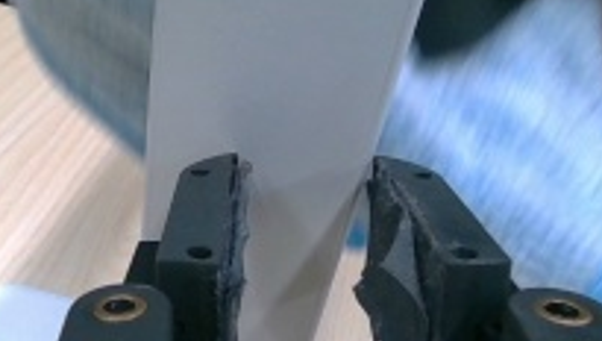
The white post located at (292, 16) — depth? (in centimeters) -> 9.2 centimeters
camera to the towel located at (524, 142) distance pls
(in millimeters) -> 130 millimeters
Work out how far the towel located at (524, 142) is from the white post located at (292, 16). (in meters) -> 0.062 meters
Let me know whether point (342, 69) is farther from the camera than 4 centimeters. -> Yes
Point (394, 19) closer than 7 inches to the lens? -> Yes
